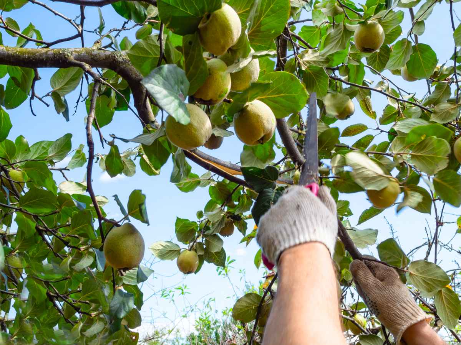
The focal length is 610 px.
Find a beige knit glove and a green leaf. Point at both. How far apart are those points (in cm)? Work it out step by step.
Beige knit glove: at (299, 221), depth ≈ 82.2 cm
Green leaf: at (194, 62), depth ≈ 80.5 cm
Difference across the image ≈ 25.4 cm
Depth difference = 82.2 - 80.5 = 1.7 cm
Straight-line distance = sqrt(difference across the image^2 + depth difference^2) = sqrt(25.4^2 + 1.7^2) = 25.5 cm
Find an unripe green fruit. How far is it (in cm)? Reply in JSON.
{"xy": [219, 30], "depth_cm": 80.1}
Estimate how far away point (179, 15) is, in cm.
79.8
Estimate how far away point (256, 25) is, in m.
0.920
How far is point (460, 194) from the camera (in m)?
0.980
